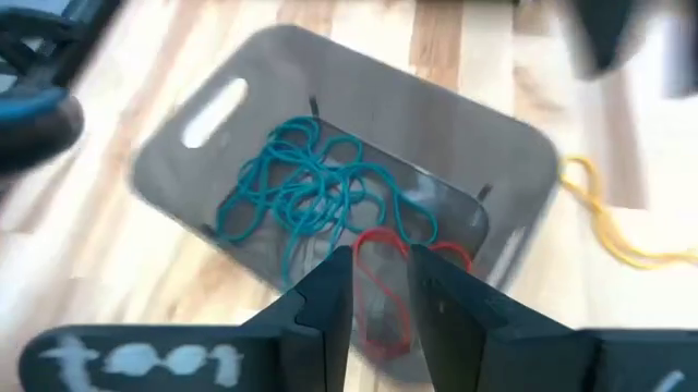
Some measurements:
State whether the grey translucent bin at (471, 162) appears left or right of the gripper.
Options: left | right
right
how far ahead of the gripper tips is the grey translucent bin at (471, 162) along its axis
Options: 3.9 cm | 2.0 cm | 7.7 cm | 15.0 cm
15.0 cm
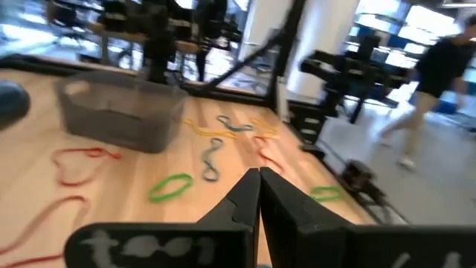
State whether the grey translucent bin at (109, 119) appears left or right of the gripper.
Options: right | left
left
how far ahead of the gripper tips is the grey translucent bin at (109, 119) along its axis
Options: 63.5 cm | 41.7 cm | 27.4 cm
27.4 cm
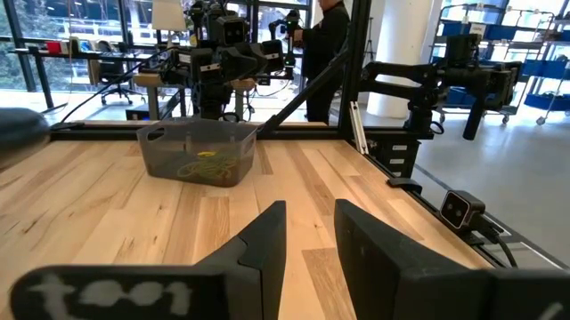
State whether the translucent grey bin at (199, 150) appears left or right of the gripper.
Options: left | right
left
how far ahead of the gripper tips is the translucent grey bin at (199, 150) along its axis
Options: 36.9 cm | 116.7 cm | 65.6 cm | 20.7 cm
36.9 cm
